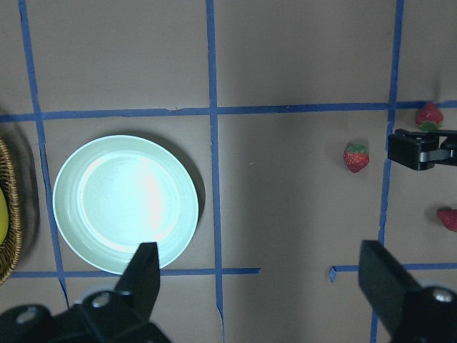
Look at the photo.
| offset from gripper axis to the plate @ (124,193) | left by 7 inches and down by 2 inches |
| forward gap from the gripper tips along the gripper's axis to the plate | 12 inches |
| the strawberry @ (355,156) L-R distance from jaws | right by 5 inches |
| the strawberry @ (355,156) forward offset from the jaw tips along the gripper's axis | 11 inches |
